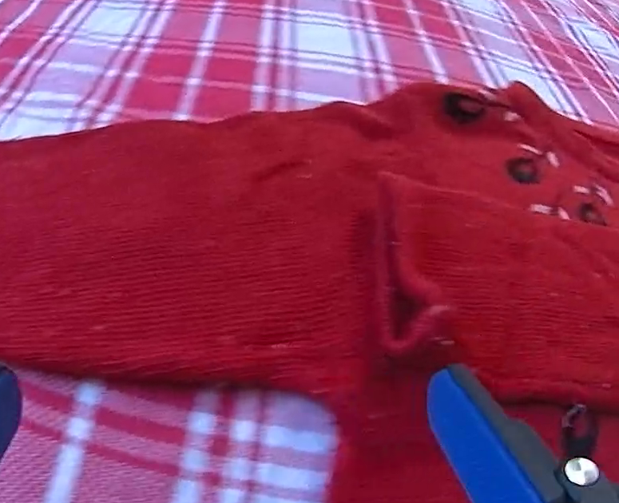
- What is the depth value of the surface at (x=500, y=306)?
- ~7.5 inches
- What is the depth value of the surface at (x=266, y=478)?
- ~5.8 inches
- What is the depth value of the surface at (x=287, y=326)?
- ~7.1 inches
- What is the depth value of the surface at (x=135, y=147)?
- ~9.1 inches
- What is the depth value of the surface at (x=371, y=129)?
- ~10.3 inches
